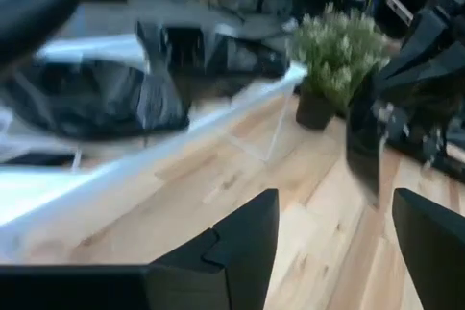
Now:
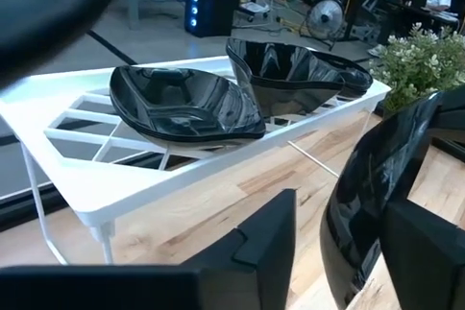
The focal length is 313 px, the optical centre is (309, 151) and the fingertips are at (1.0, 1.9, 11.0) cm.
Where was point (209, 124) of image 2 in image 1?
[127, 118]
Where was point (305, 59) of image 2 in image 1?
[222, 45]
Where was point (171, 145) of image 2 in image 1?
[84, 144]
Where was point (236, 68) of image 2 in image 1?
[149, 55]
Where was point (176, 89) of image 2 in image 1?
[80, 80]
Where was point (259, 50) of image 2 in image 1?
[175, 38]
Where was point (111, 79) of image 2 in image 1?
out of view
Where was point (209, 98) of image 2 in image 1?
[123, 90]
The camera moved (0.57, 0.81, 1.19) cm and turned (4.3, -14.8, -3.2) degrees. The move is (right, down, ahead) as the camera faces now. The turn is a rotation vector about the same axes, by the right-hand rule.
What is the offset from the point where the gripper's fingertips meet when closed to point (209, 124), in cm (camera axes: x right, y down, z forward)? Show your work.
In image 1: (127, 118)
Lens distortion: small, but the parallax is too slight for a reliable depth
Depth by eye ≈ 19.9 cm
Right of the camera = (x - centre x) * depth / focal length = (209 - 309) * 19.9 / 313 = -6.4 cm
Down from the camera = (y - centre y) * depth / focal length = (124 - 151) * 19.9 / 313 = -1.7 cm
From the fingertips = (right, down, depth) - fingertips = (-6.4, -1.7, 19.9) - (1.0, 1.9, 11.0) = (-7.4, -3.6, 8.9) cm
Between the fingers? no
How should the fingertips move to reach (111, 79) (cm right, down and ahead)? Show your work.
In image 1: out of view, so can't triangulate
Depth by eye ≈ 20.3 cm
Right of the camera ≈ -13.0 cm
Down from the camera ≈ -4.7 cm
From the fingertips = (right, down, depth) - fingertips = (-13.0, -4.7, 20.3) - (1.0, 1.9, 11.0) = (-14.0, -6.6, 9.3) cm
Between the fingers? no
